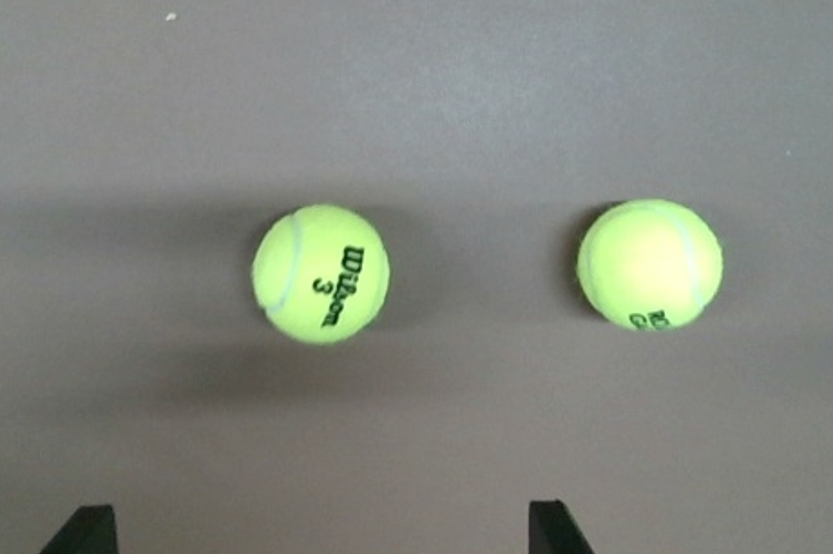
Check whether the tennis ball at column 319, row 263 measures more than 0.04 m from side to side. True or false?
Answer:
True
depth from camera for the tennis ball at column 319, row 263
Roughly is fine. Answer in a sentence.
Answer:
Seen from the camera, the tennis ball at column 319, row 263 lies at a depth of 0.33 m.
